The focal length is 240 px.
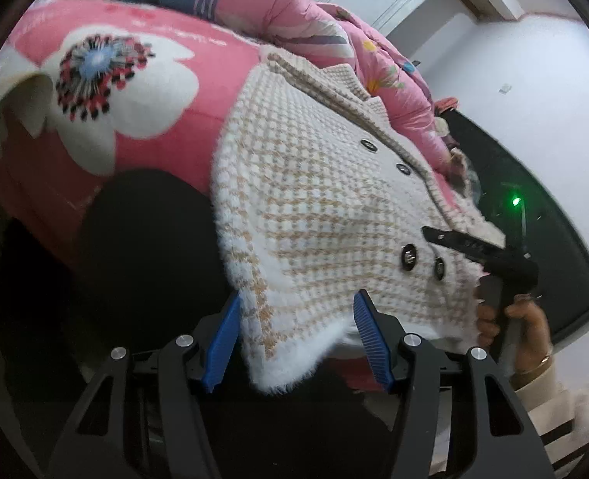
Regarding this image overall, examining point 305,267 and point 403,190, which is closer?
point 305,267

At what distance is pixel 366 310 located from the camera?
0.327 feet

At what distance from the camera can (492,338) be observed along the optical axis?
0.190 meters

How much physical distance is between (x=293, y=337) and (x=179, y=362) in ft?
0.267

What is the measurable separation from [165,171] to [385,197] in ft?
0.673

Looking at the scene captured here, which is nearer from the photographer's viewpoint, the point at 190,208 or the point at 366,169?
the point at 190,208

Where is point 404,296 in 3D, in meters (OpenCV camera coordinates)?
(0.109, 0.057, 0.214)

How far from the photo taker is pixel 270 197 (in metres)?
0.169

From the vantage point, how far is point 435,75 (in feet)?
6.199

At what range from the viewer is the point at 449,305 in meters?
0.241

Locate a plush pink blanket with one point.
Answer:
[151, 56]

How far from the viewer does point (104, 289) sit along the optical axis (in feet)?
0.310

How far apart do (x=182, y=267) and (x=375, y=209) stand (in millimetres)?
176

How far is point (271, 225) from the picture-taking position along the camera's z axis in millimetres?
163

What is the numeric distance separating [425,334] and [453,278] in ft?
0.314

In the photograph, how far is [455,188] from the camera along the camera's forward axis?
81.7 cm

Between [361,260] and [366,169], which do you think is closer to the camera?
[361,260]

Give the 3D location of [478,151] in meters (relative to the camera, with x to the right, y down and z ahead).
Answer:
(1.036, -0.498, 0.978)
